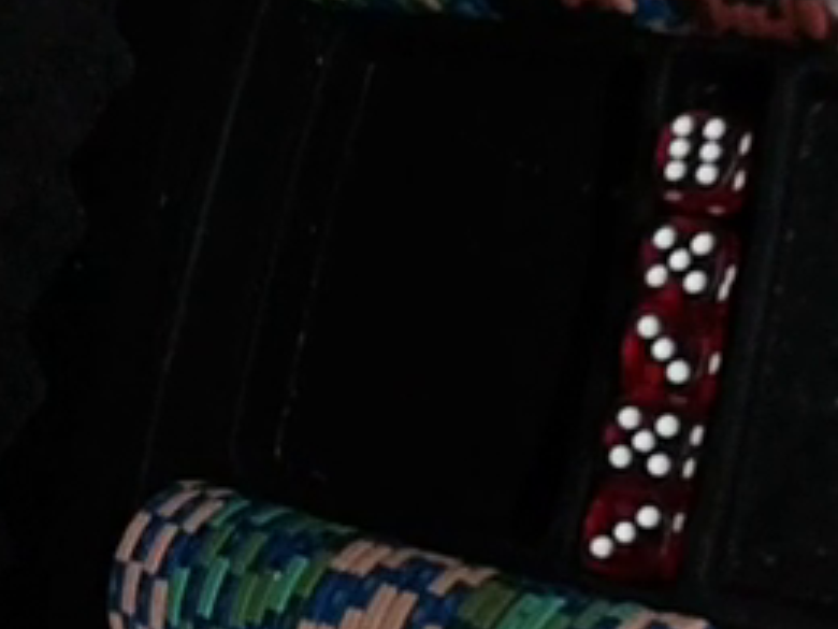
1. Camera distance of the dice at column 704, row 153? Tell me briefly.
The depth of the dice at column 704, row 153 is 19.4 cm.
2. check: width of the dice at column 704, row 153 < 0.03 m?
Yes
